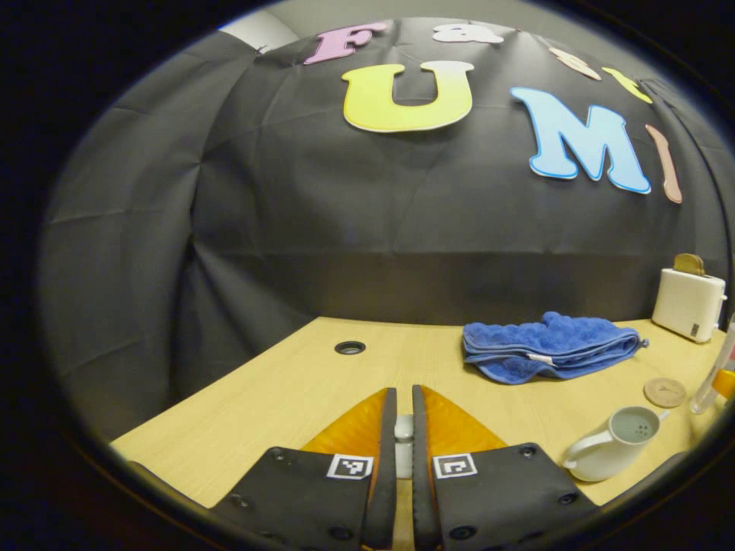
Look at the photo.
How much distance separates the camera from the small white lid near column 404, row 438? 81 mm
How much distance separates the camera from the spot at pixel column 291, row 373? 326 mm
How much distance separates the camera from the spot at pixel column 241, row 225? 544 mm
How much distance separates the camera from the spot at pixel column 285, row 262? 564 mm
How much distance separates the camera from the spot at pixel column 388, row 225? 491 mm
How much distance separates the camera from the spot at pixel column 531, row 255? 408 mm
